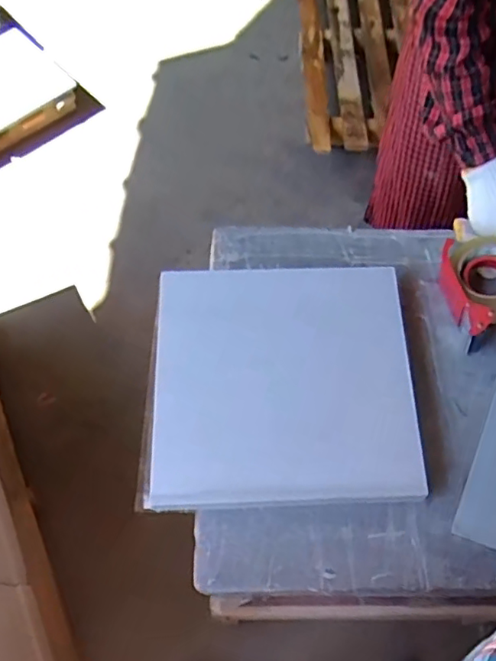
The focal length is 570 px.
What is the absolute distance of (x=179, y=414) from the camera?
661mm

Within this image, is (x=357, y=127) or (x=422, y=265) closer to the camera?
(x=422, y=265)

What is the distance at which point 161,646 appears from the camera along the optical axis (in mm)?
1142

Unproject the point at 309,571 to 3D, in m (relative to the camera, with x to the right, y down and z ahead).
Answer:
(0.068, 0.270, 0.613)

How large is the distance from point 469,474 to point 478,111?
0.476 m

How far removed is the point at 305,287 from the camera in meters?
0.743

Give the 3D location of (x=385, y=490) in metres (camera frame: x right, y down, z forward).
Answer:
(0.153, 0.178, 0.612)

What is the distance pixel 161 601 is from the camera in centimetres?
118.9

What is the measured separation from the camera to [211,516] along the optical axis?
2.098ft

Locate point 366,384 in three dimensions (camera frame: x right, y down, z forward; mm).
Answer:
(146, 68, 691)

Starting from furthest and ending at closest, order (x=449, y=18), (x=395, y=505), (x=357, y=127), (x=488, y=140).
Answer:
(x=357, y=127)
(x=488, y=140)
(x=449, y=18)
(x=395, y=505)

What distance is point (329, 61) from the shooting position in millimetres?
2045

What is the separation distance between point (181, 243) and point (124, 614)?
1.013 m

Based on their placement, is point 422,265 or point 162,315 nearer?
point 162,315

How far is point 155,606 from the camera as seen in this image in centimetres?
118.0

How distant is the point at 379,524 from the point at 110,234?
1.467 meters

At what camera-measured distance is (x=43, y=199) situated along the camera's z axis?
6.092ft

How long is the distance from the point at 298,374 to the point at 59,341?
38.35 inches

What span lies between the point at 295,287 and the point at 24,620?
31.43 inches

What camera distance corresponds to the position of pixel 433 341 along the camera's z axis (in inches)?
29.83

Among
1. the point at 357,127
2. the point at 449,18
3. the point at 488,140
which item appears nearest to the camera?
the point at 449,18

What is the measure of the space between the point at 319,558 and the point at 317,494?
0.073 m

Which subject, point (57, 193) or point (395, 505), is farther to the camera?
point (57, 193)
